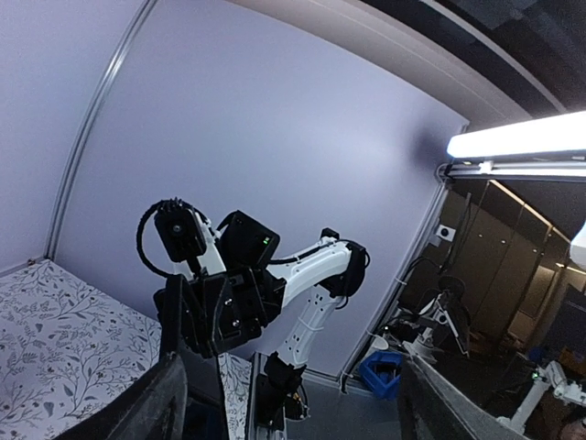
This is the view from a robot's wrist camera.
Relative to the camera, the surface at (36,216) sits at a depth of 68.6 centimetres.
The segment joining the surface at (459,42) and the surface at (227,378) has a length of 280.1 centimetres.
The 3D distance between the surface at (515,86) and the surface at (259,205) comes to 265.2 centimetres.
In this image, the surface at (145,291) is behind the surface at (227,378) by roughly 13.6 centimetres.
Between the surface at (259,205) and the surface at (432,83), the one that comes first in depth is the surface at (259,205).
Measured from the camera, the surface at (515,86) is 208.2 centimetres away.
